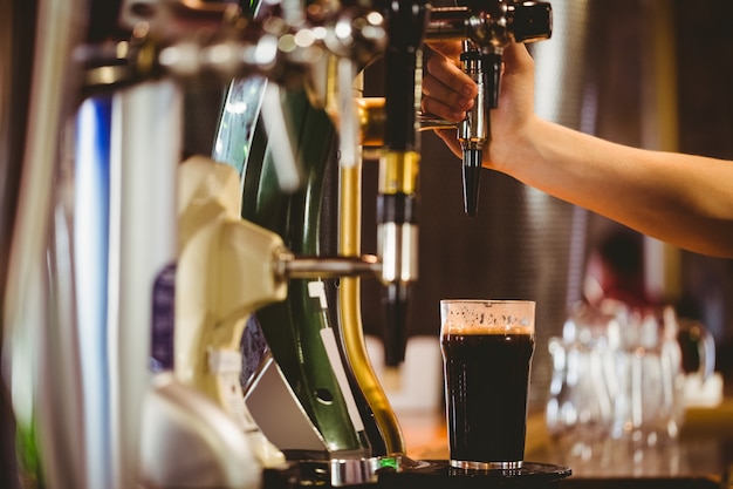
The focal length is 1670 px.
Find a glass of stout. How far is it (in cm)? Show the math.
Position in the image: (486, 380)
Endpoints: (486, 469), (487, 300)
Apparent span = sqrt((487 - 486)^2 + (469 - 300)^2) = 169 px
True span ≈ 15.0 cm
Distance = focal length * true span / apparent span = 1670 * 15.0 / 169 = 148.2 cm
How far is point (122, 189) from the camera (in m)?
1.172
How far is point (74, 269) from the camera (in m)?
1.174
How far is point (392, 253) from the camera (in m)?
1.203
